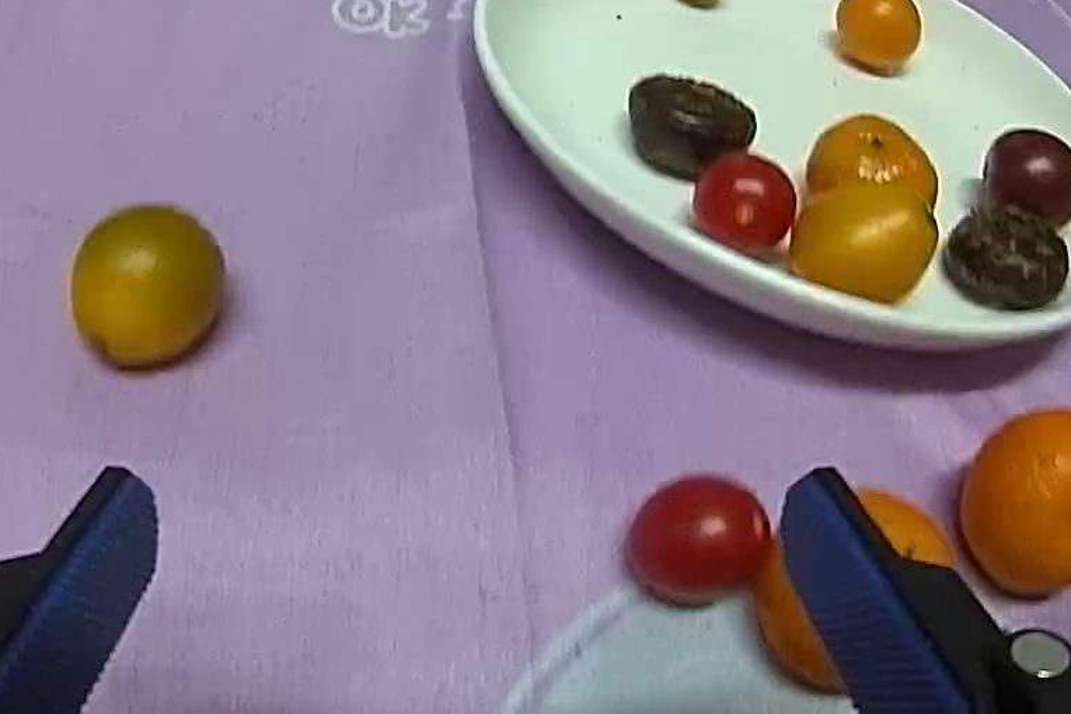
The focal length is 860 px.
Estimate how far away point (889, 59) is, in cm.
32.9
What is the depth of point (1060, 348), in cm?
23.4
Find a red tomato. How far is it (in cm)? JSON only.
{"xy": [703, 535], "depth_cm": 15.9}
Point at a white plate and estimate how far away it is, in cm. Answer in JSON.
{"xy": [578, 16], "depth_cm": 33.3}
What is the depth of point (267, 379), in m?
0.21
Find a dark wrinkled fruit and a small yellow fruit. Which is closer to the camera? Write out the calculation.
Dark wrinkled fruit: at (687, 122), depth ≈ 25.4 cm
Small yellow fruit: at (150, 268), depth ≈ 19.3 cm
Comparison: 19.3 < 25.4
Answer: small yellow fruit
